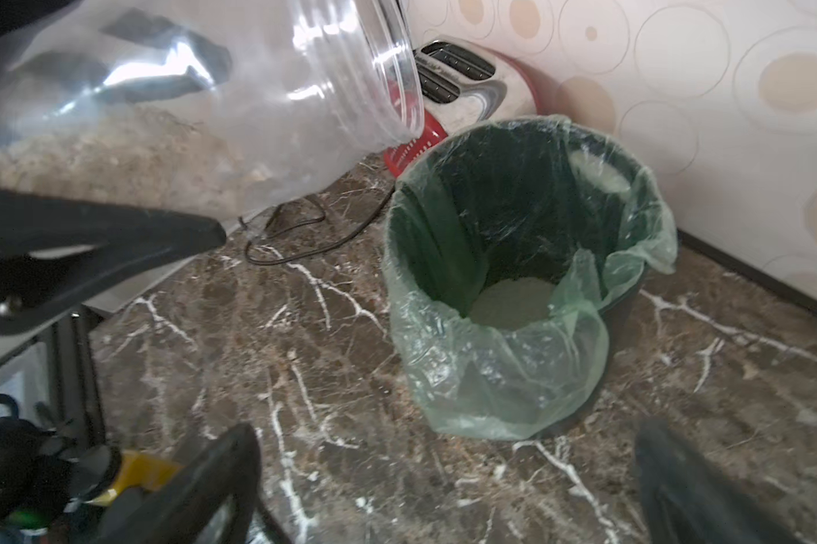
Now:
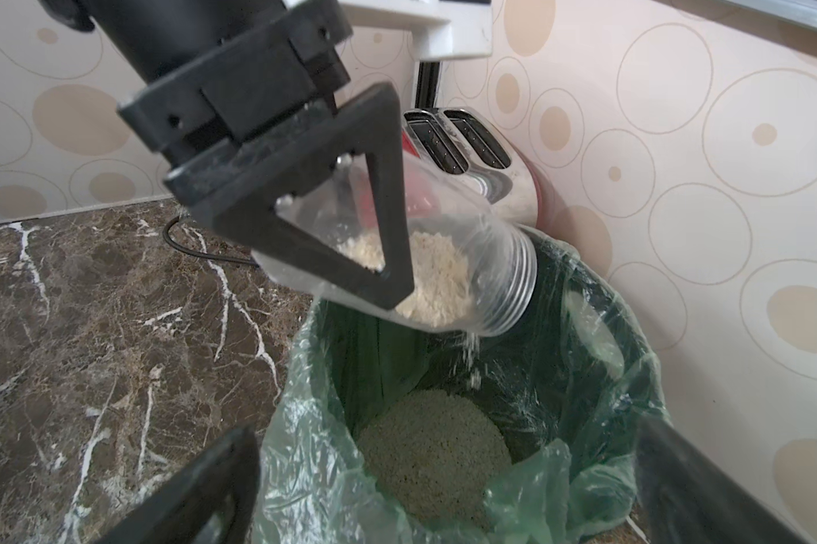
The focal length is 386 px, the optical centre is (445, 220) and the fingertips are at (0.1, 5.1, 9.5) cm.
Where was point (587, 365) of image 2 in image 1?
[604, 201]
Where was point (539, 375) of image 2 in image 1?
[576, 229]
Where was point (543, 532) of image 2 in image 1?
[587, 305]
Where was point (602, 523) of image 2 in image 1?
[624, 283]
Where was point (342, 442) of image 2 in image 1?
[440, 307]
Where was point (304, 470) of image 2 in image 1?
[423, 332]
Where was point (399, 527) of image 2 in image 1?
[494, 335]
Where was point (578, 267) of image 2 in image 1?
[572, 129]
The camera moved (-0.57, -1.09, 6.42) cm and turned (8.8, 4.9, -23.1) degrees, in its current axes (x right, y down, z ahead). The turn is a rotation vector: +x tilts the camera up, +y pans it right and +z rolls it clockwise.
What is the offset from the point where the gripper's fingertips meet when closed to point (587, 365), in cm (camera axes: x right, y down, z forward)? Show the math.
Same point in image 1: (604, 201)
Lens distortion: small, but non-square pixels can throw off triangulation
Depth by eye ≈ 27.1 cm
Right of the camera ≈ 10.0 cm
Down from the camera ≈ 9.5 cm
Offset = (right, down, depth) - fingertips = (10.0, 9.5, 27.1) - (0.1, 5.1, 9.5) = (9.9, 4.4, 17.6) cm
Is that point where the fingertips would close? no
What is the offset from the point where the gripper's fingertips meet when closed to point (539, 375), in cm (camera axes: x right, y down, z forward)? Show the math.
Same point in image 1: (576, 229)
Lens distortion: small, but non-square pixels can throw off triangulation
Depth by eye ≈ 33.1 cm
Right of the camera ≈ 8.1 cm
Down from the camera ≈ 12.4 cm
Offset = (right, down, depth) - fingertips = (8.1, 12.4, 33.1) - (0.1, 5.1, 9.5) = (8.0, 7.3, 23.6) cm
Is that point where the fingertips would close? no
